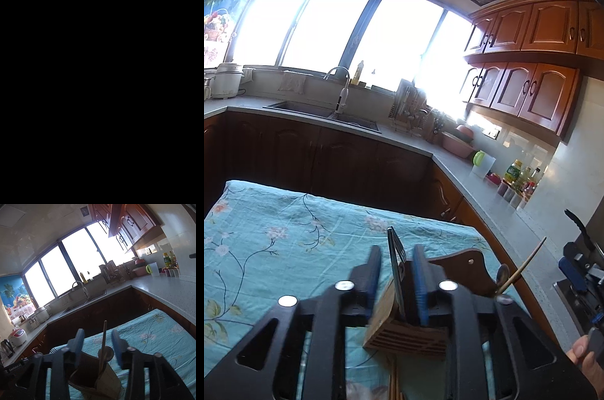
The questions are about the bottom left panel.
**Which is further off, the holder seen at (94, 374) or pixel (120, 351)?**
The holder seen at (94, 374) is farther.

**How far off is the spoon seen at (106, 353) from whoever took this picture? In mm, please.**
About 169 mm.

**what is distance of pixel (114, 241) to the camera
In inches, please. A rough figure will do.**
It's about 61 in away.

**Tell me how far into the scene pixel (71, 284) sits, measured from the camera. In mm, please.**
I'd say 1887 mm.

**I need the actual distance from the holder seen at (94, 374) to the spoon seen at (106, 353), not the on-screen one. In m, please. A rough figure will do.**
Looks like 0.07 m.

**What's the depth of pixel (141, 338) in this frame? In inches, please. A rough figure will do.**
Somewhere near 13 in.

